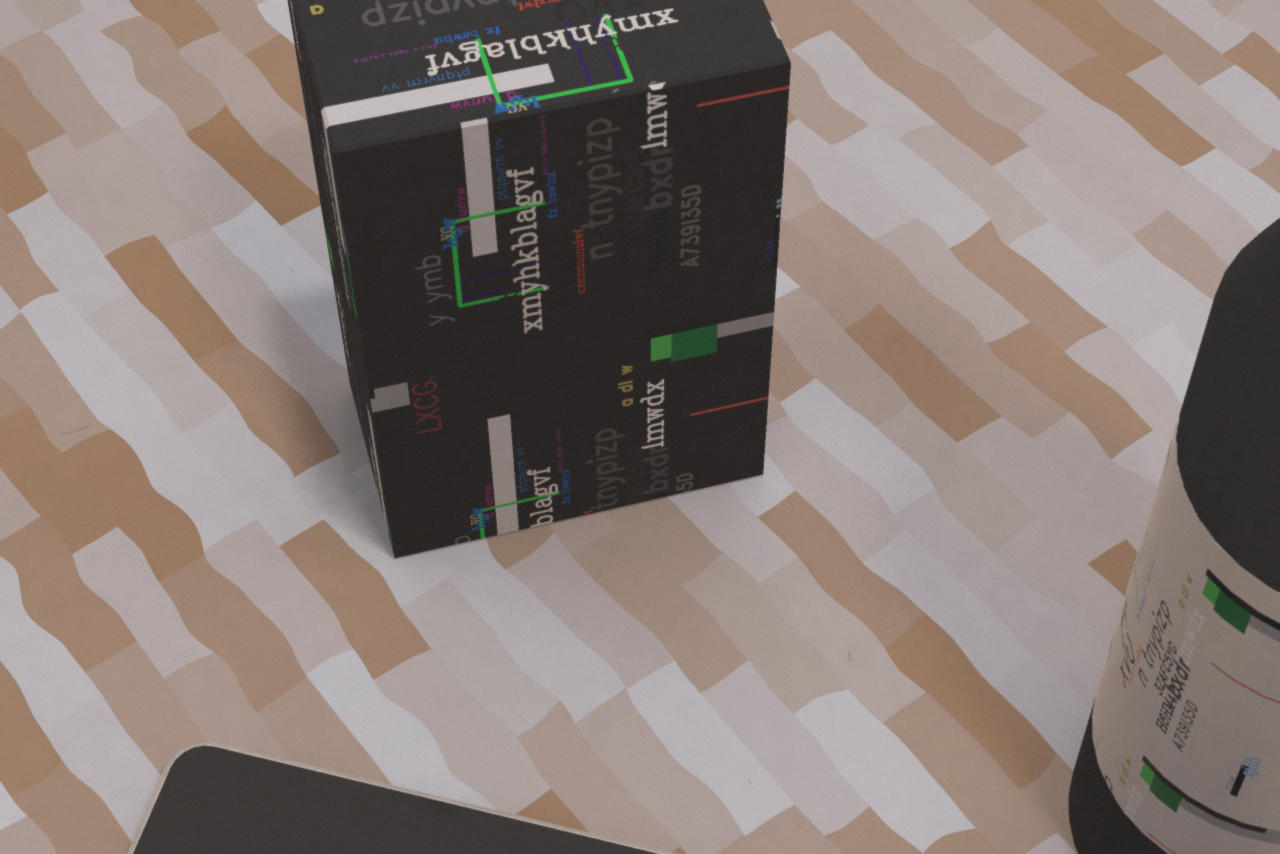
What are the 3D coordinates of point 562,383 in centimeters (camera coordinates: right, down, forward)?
(-1.9, -1.1, 59.3)

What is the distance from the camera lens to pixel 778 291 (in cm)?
69.0

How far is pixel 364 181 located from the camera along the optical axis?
20.37 inches

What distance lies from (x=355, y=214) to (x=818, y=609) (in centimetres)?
17.6

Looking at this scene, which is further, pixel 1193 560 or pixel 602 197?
pixel 602 197

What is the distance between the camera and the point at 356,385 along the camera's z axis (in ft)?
2.07

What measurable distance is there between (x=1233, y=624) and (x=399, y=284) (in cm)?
20.4

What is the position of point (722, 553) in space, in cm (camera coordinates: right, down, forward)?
(2.2, 3.4, 63.5)

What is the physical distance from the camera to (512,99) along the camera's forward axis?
1.695 feet

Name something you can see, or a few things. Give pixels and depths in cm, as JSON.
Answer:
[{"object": "box", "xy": [548, 247], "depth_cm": 55.1}]

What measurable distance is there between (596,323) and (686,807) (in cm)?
12.3

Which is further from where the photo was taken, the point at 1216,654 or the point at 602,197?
the point at 602,197

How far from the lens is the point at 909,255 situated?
0.70 metres

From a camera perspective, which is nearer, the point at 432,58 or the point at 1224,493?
the point at 1224,493

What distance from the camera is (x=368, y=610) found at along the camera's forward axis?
0.62 meters

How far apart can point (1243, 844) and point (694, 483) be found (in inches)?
7.40

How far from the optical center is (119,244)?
0.70 metres

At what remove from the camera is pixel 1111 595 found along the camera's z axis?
626 millimetres
